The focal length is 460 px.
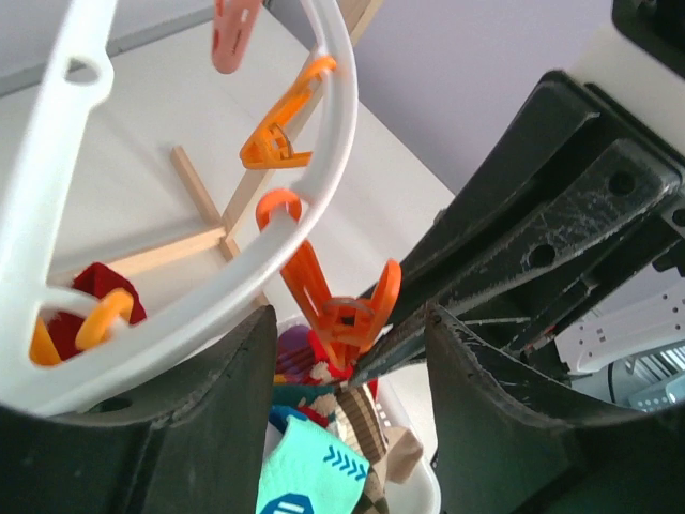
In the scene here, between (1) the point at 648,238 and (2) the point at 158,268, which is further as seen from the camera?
(2) the point at 158,268

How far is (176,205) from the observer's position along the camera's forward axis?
23.71 inches

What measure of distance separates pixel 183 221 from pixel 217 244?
0.176ft

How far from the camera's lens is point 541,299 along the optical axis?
178mm

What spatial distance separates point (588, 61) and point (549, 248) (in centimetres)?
6.6

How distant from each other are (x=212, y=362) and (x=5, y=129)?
0.605m

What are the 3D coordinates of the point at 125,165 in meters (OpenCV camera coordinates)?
(-0.277, -0.117, 0.595)

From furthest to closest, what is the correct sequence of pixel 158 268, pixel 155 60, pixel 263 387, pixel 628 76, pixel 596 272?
pixel 155 60, pixel 158 268, pixel 596 272, pixel 628 76, pixel 263 387

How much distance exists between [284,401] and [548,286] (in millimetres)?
286

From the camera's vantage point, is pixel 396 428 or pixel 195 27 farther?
pixel 195 27

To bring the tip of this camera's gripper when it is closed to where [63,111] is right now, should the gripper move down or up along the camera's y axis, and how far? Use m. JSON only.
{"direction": "up", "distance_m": 0.051}

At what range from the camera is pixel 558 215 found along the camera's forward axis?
15.0 cm

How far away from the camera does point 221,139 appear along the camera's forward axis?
68.0 centimetres

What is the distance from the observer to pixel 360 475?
1.238 feet

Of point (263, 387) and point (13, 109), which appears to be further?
point (13, 109)

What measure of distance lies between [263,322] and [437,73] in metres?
0.784

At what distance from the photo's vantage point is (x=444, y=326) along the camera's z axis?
0.118 metres

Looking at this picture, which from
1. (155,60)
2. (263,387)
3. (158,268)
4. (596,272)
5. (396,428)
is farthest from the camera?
(155,60)

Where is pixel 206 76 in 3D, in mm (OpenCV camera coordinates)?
(-212, -280, 719)

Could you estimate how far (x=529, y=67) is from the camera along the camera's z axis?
2.373 ft

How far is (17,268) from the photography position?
100 millimetres

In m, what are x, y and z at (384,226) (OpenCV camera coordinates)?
(0.070, -0.050, 0.758)

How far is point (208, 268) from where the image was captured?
0.581 meters

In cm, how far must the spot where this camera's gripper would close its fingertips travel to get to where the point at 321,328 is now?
1.7

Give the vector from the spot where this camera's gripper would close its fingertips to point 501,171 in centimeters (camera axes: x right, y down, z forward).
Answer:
(5.4, -4.9, 1.2)

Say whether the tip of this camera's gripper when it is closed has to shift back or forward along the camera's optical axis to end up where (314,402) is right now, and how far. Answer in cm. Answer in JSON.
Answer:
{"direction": "forward", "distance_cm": 25.0}

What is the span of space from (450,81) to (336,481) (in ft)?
2.247
